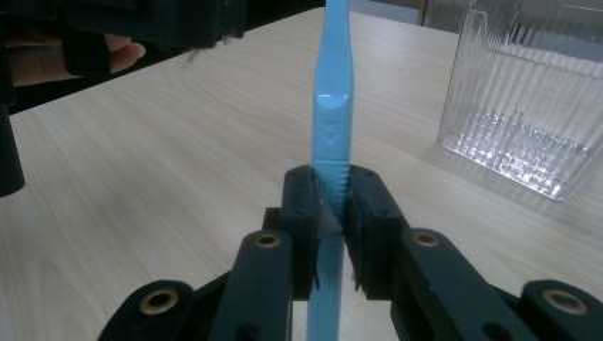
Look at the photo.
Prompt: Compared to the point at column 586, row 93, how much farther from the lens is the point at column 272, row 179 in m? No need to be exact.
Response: 0.08 metres

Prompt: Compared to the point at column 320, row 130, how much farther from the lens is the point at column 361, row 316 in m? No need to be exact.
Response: 0.08 metres

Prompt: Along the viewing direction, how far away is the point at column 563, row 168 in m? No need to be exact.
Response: 0.19 metres

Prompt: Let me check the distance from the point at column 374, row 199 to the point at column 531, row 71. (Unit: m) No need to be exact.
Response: 0.16 metres

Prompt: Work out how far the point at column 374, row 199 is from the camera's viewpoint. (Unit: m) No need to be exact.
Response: 0.08 metres

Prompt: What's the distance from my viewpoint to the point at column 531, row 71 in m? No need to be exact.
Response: 0.18 metres

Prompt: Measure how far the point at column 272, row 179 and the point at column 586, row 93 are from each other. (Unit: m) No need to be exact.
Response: 0.20 metres

